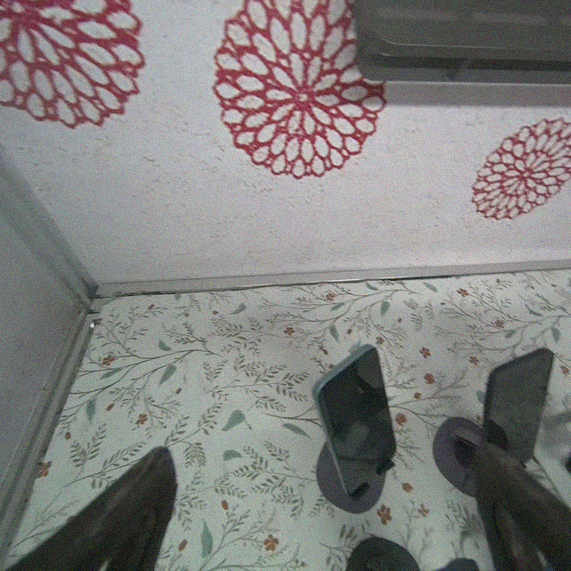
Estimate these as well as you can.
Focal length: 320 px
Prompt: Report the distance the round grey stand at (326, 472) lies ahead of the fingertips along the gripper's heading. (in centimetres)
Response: Approx. 18.6 centimeters.

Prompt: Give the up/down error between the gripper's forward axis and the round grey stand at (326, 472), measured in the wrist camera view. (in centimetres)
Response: 27.6 centimeters down.

